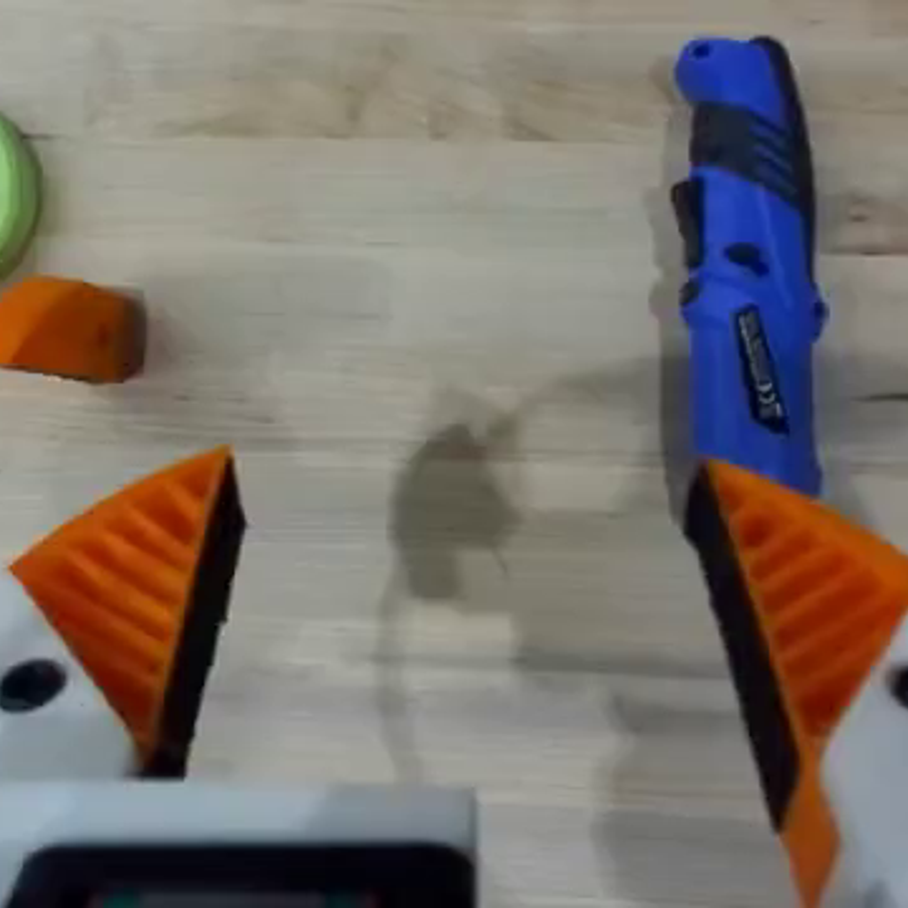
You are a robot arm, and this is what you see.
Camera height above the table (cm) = 39.6
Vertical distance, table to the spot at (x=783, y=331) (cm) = 4.0
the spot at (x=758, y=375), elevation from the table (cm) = 4.4
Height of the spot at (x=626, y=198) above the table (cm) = 0.0
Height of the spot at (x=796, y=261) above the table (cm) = 3.7
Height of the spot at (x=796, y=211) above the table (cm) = 3.5
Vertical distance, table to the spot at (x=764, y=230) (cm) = 3.9
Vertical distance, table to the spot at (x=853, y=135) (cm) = 0.0
